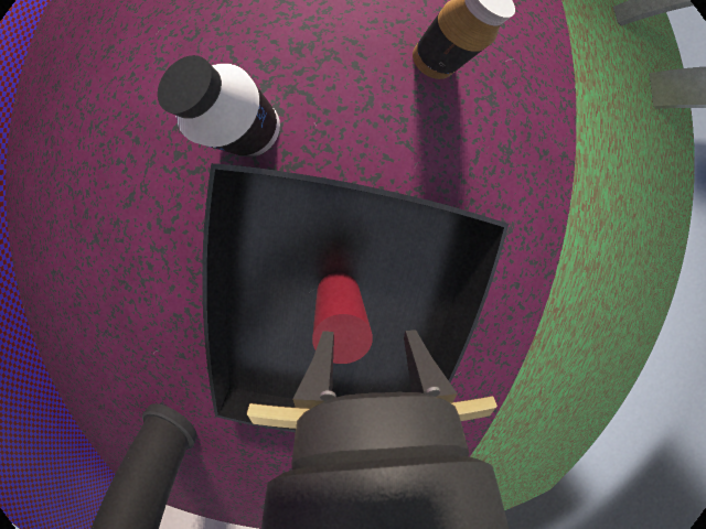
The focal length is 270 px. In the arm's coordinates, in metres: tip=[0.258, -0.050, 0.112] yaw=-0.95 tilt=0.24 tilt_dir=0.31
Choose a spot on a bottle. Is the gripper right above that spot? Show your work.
Bottle: pixel (218, 106)
Where the gripper would land: (351, 268)
Error right in the picture ≈ -0.075 m
Error up in the picture ≈ 0.117 m
Picture right, in the arm's axes = (cos(yaw), sin(yaw)) = (cos(-0.95), sin(-0.95)) = (0.582, -0.813)
Picture up, in the arm's axes = (-sin(yaw), cos(yaw)) = (0.813, 0.582)
Move = error right × picture right + error up × picture up = -0.075 × (0.582, -0.813) + 0.117 × (0.813, 0.582) = (0.051, 0.129) m
Target = tip + move = (0.258, -0.050) + (0.051, 0.129) = (0.309, 0.079) m
Length of the move = √(0.051² + 0.129²) = 0.139 m
Lined up (within 0.02 m)? 0.139 ≥ 0.02, so no
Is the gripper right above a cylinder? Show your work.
Cylinder: pixel (342, 317)
Where the gripper would land: (351, 268)
Error right in the picture ≈ -0.013 m
Error up in the picture ≈ -0.007 m
Picture right, in the arm's axes = (cos(yaw), sin(yaw)) = (cos(-0.95), sin(-0.95)) = (0.582, -0.813)
Picture up, in the arm's axes = (-sin(yaw), cos(yaw)) = (0.813, 0.582)
Move = error right × picture right + error up × picture up = -0.013 × (0.582, -0.813) + (-0.007) × (0.813, 0.582) = (-0.013, 0.006) m
Target = tip + move = (0.258, -0.050) + (-0.013, 0.006) = (0.245, -0.044) m
Length of the move = √((-0.013)² + 0.006²) = 0.014 m
Lined up (within 0.02 m)? 0.014 < 0.02, so yes
